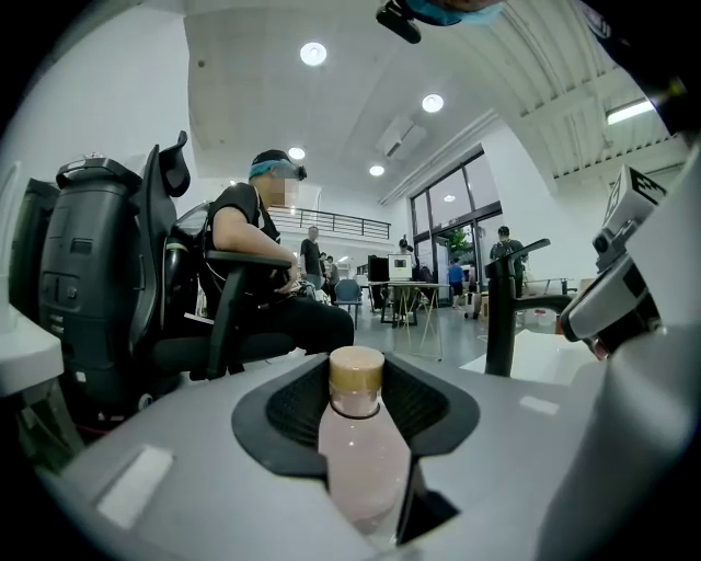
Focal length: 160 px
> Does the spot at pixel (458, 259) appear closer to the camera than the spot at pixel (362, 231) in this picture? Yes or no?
Yes.
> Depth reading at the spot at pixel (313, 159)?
Close to 4.75 m.
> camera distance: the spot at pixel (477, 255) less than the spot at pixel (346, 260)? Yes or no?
Yes.
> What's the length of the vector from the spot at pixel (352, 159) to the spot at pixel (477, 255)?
Roughly 4.87 m in a straight line.
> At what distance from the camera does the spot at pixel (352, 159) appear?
Somewhere near 4.88 m.
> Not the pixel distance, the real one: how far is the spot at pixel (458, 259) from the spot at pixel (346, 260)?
Somewhere around 3.56 m.
